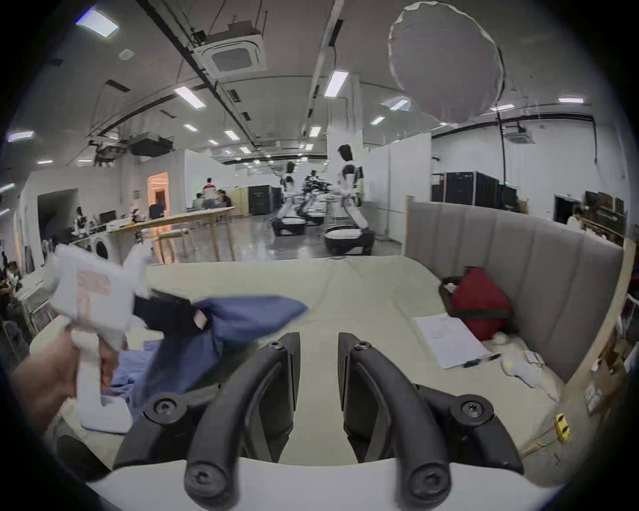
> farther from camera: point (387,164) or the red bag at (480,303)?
point (387,164)
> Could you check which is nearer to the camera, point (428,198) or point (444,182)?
point (428,198)
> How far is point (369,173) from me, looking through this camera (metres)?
3.71
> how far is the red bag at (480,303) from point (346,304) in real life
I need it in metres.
0.44
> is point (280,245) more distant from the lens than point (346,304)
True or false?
True
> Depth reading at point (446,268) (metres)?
0.71
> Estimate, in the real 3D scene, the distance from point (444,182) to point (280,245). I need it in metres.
3.86
